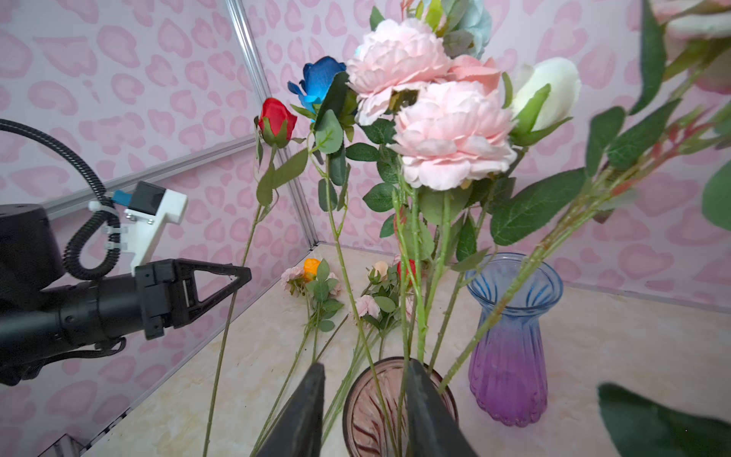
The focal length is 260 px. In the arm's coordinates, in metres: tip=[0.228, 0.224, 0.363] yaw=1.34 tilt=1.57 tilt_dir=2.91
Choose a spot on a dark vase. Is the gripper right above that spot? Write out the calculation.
Dark vase: pixel (364, 422)
Where the gripper would land: below the picture
Gap right in the picture: about -0.034 m
Gap up in the picture: about 0.072 m
Picture right, in the arm's axes = (cos(yaw), sin(yaw)) = (cos(1.34), sin(1.34)) = (0.229, 0.973)
Picture up, in the arm's axes = (-sin(yaw), cos(yaw)) = (-0.973, 0.229)
Move = gap right * picture right + gap up * picture up = -0.034 * (0.229, 0.973) + 0.072 * (-0.973, 0.229) = (-0.078, -0.017) m
Goal = tip + move = (0.228, 0.224) + (-0.078, -0.017) = (0.150, 0.207) m
Length of the move = sqrt((-0.078)^2 + (-0.017)^2) = 0.080 m
Lined up (within 0.02 m)? 0.080 >= 0.02, so no
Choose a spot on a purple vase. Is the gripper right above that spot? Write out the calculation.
Purple vase: pixel (508, 384)
Where the gripper would land: below the picture
Gap right in the picture: about 0.135 m
Gap up in the picture: about 0.149 m
Picture right, in the arm's axes = (cos(yaw), sin(yaw)) = (cos(1.34), sin(1.34)) = (0.229, 0.973)
Picture up, in the arm's axes = (-sin(yaw), cos(yaw)) = (-0.973, 0.229)
Move = gap right * picture right + gap up * picture up = 0.135 * (0.229, 0.973) + 0.149 * (-0.973, 0.229) = (-0.114, 0.165) m
Goal = tip + move = (0.228, 0.224) + (-0.114, 0.165) = (0.114, 0.389) m
Length of the move = sqrt((-0.114)^2 + 0.165^2) = 0.201 m
Lined up (within 0.02 m)? 0.201 >= 0.02, so no
